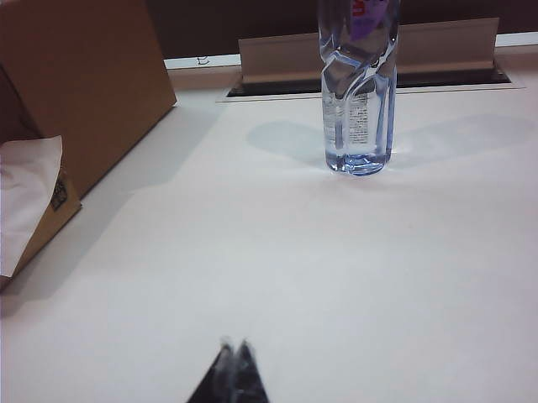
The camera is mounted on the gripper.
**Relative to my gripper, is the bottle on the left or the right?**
Right

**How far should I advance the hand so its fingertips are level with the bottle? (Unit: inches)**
9.9 inches

